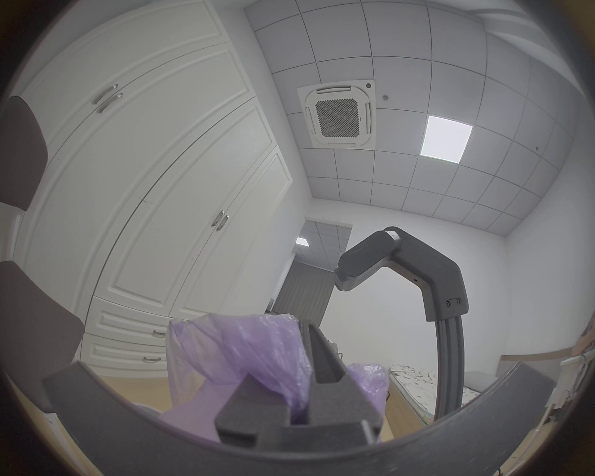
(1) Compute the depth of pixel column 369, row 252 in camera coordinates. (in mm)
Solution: 194 millimetres
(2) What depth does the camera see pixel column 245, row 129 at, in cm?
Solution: 83.4 centimetres
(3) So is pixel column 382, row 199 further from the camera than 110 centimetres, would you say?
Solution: yes
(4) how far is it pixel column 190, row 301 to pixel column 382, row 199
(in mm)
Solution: 2979 millimetres
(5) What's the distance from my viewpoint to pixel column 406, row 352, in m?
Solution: 1.627 metres
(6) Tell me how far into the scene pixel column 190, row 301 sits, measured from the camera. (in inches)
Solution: 30.2 inches
